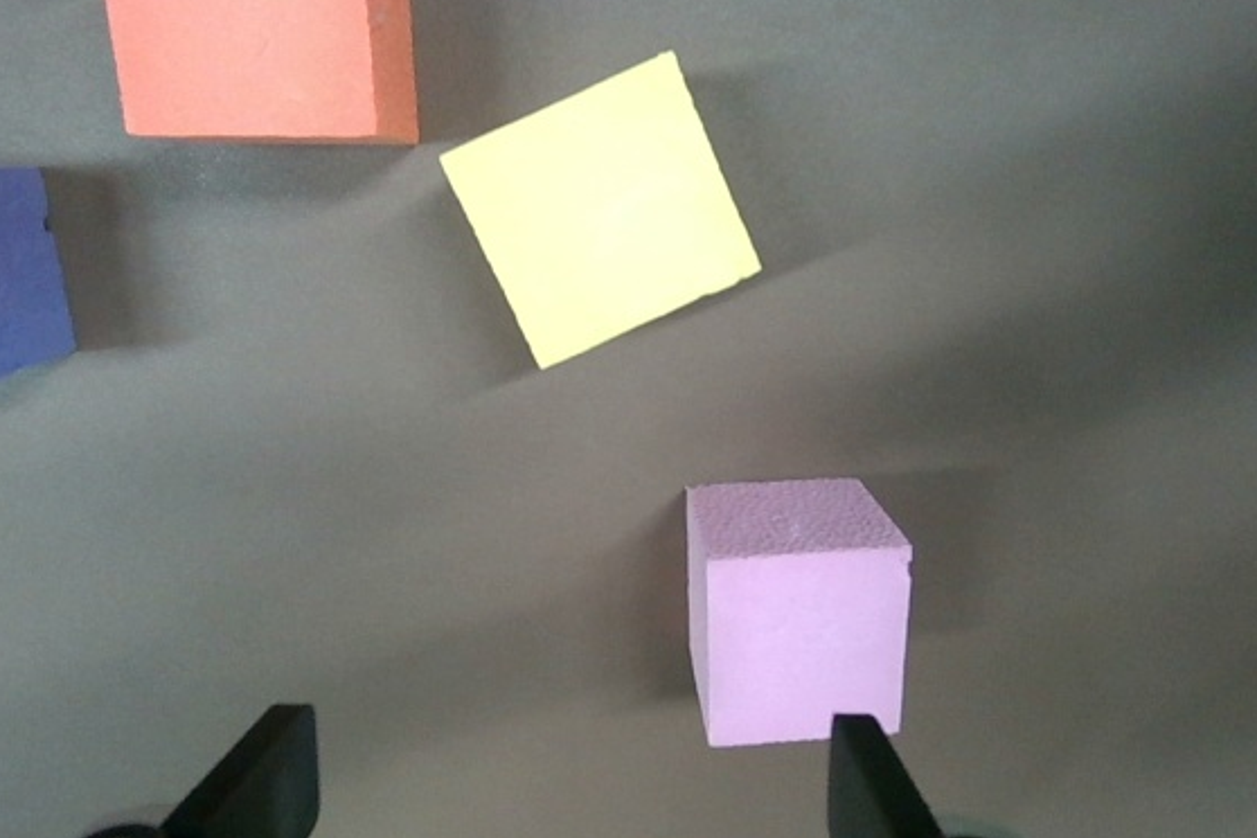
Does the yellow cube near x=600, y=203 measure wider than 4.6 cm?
Yes.

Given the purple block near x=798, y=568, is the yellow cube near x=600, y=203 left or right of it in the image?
Left.

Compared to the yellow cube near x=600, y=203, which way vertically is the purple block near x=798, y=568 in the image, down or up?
Down.

